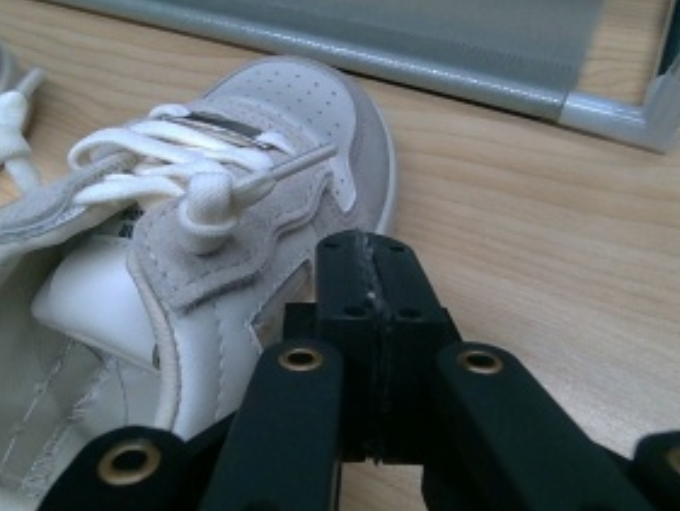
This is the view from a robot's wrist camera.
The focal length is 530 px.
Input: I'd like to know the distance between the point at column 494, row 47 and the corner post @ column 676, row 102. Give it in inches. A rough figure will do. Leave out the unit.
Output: 3
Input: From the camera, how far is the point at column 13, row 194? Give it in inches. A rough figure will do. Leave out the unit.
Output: 7
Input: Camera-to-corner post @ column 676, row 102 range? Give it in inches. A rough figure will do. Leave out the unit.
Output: 6
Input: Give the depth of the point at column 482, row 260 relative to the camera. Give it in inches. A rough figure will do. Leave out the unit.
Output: 6
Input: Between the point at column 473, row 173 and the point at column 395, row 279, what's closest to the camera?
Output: point at column 395, row 279
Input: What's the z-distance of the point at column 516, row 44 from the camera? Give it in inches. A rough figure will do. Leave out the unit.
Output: 8
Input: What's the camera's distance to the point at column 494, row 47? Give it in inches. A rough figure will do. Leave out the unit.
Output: 8
